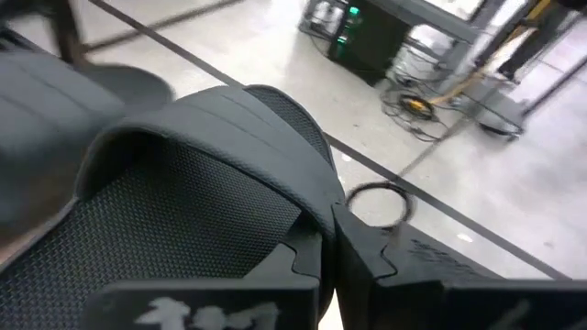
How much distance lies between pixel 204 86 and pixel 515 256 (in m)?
1.881

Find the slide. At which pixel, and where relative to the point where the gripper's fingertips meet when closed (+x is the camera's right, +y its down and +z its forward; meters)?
(211, 183), offset (-0.046, -0.011, 0.015)

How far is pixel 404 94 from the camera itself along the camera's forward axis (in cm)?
220.1

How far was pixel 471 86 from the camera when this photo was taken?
2.379 meters

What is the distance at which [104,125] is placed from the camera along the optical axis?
6.74 inches

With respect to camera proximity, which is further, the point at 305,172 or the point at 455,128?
the point at 455,128

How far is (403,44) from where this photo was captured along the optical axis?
77.02 inches

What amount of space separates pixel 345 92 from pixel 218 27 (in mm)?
1006

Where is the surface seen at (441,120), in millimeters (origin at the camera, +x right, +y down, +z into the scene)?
(1068, -338, 2149)

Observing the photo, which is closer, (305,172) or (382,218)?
(305,172)

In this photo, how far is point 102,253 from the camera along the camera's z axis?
0.098 m

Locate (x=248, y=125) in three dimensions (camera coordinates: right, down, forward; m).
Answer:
(-0.016, -0.014, 0.101)

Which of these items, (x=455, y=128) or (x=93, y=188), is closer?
(x=93, y=188)

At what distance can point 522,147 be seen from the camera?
2237 mm

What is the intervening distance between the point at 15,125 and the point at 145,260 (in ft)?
0.310

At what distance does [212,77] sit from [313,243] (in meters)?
1.792

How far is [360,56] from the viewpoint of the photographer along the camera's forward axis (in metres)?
2.119

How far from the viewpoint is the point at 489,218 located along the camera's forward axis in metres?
1.638
